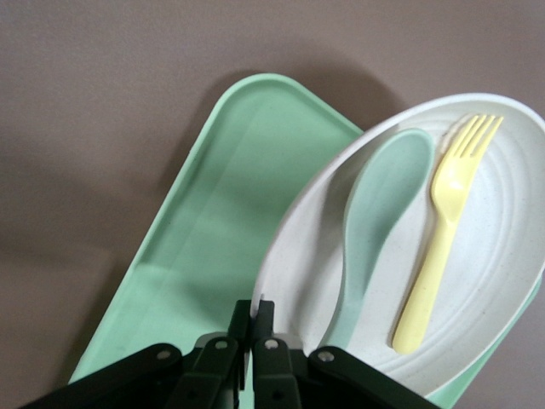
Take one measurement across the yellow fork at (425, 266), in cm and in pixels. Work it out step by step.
Actual span ≈ 15.4 cm
Edge pixels: (395, 349), (480, 115)
Apparent span = √((480 - 395)² + (349 - 115)²) = 249 px
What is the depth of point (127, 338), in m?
0.201
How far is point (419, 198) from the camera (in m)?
0.187
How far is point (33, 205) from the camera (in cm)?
16.7
